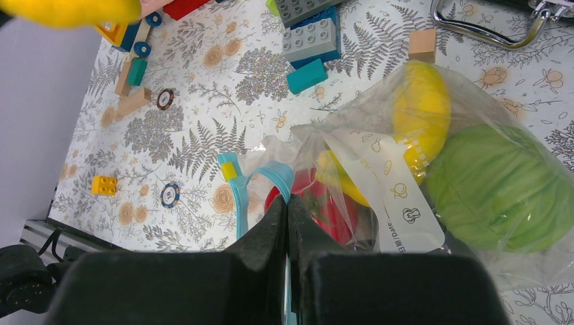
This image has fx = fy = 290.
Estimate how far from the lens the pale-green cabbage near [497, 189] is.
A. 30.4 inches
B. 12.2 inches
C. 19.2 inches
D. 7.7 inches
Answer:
D. 7.7 inches
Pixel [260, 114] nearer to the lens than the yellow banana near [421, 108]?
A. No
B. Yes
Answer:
A. No
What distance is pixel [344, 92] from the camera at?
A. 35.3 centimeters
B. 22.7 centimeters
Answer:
A. 35.3 centimeters
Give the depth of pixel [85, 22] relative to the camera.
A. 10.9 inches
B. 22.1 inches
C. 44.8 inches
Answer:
A. 10.9 inches
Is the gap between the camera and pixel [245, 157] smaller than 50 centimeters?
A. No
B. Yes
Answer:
B. Yes
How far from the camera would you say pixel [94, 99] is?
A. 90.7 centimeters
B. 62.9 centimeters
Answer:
B. 62.9 centimeters
